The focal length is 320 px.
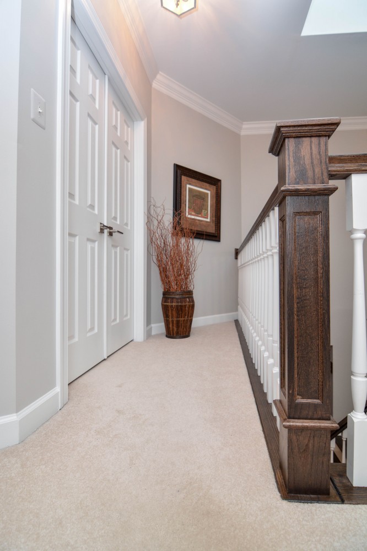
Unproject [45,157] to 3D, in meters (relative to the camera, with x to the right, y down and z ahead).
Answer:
(-0.53, -0.45, 1.23)

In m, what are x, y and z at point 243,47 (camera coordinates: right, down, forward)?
(0.52, -1.97, 2.79)

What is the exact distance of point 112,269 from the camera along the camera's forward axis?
2.20 meters

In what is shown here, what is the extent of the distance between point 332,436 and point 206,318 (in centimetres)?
182

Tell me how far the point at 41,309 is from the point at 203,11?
97.7 inches

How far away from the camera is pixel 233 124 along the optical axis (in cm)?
402

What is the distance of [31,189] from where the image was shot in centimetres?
114

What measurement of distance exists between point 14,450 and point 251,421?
0.81 meters

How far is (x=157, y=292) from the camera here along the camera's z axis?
3.04m

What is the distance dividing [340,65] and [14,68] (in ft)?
10.2

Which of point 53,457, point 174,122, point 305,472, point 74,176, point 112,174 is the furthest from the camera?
point 174,122

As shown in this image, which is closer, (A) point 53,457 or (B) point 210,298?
(A) point 53,457

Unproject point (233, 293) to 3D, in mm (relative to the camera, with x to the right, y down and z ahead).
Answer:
(625, 229, 3986)

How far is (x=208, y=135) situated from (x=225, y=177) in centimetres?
53

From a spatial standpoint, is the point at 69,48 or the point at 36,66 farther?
the point at 69,48

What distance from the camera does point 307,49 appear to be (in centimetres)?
282

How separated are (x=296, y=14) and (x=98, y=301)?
101 inches

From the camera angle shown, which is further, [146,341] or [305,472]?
[146,341]

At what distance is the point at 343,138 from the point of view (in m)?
4.20

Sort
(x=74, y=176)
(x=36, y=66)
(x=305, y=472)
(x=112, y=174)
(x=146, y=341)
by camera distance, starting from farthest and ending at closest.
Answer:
(x=146, y=341) > (x=112, y=174) > (x=74, y=176) > (x=36, y=66) > (x=305, y=472)

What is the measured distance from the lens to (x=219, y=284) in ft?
12.5

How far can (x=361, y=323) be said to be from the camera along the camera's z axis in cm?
87

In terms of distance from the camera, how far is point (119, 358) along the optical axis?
2074 mm
